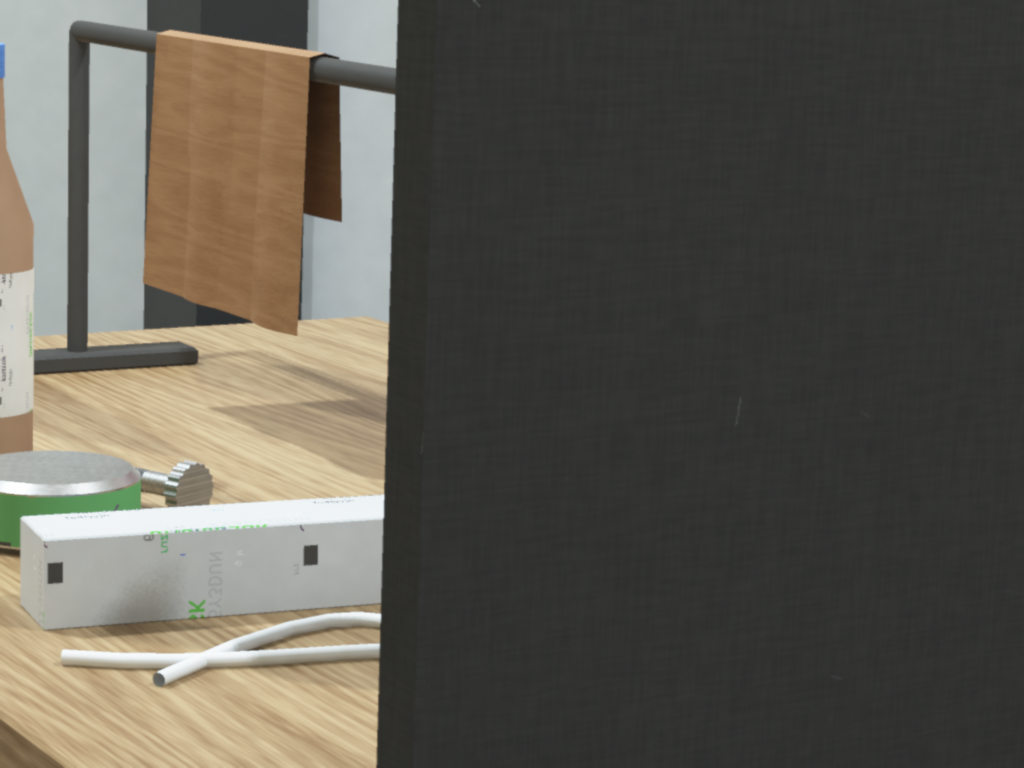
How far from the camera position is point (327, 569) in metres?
1.156

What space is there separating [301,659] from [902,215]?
1.325 ft

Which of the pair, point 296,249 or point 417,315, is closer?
point 417,315

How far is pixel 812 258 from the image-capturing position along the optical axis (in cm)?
74.8

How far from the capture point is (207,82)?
1488 mm

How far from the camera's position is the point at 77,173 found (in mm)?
1688

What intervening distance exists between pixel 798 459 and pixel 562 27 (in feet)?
0.500

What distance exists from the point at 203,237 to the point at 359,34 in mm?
3080

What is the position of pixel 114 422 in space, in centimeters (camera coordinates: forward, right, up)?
(154.9, -23.6, -2.3)

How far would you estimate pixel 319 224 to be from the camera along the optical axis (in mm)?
4584

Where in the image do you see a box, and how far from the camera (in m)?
[201,561], 1.131 m

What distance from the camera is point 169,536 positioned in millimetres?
1123

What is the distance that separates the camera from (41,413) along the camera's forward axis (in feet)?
5.141

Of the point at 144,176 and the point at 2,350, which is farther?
the point at 144,176

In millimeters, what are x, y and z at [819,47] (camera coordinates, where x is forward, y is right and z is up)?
(736, 87, 95)

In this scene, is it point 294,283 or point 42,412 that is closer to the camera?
point 294,283

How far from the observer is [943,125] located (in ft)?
2.513

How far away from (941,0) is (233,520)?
1.614 feet
